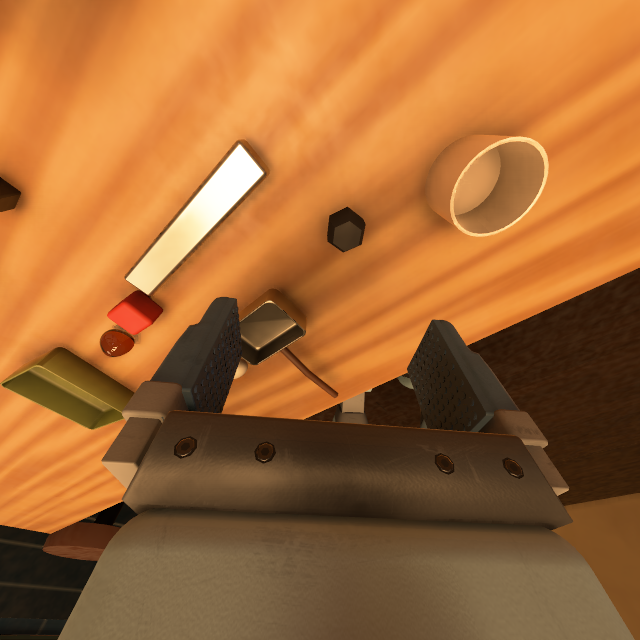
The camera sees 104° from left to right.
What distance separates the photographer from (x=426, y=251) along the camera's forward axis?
0.245 meters

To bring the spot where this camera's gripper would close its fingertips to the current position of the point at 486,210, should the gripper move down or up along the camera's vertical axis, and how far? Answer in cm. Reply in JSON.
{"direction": "up", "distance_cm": 10.0}

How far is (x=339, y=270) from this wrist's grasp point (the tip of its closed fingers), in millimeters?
142

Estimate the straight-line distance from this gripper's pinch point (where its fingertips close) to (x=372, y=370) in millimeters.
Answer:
243

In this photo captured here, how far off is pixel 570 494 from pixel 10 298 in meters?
4.420

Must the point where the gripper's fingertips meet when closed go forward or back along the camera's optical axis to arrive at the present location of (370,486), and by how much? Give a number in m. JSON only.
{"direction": "back", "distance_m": 0.077}

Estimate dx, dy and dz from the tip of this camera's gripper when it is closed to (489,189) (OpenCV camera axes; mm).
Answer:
(137, -119, 78)

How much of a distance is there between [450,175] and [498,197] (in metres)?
0.062

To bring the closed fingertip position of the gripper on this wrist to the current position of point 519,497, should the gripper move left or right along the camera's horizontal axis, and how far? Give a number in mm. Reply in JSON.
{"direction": "right", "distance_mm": 39}

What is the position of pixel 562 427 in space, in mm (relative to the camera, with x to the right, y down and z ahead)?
(1834, 813, 1871)

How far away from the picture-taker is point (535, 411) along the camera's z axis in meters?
1.741

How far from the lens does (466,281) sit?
26.6 centimetres

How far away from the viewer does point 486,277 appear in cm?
26.3

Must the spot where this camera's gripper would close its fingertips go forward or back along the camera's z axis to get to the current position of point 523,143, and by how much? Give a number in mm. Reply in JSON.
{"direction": "forward", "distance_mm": 24}

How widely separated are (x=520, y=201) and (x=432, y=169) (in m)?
0.068

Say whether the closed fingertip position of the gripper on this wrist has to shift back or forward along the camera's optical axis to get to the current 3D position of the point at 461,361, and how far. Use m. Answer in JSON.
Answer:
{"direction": "back", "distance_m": 0.030}

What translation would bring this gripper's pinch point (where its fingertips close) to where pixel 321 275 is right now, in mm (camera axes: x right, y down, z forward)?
(-4, -56, 131)

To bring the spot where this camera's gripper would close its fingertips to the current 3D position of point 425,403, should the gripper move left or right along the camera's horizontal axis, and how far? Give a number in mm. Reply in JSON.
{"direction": "right", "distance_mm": 45}

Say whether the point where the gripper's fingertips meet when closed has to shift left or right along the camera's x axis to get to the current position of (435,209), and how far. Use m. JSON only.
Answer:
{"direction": "right", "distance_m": 0.090}

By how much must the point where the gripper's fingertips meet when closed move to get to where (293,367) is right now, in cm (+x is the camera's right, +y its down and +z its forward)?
(-4.4, 5.8, 22.0)
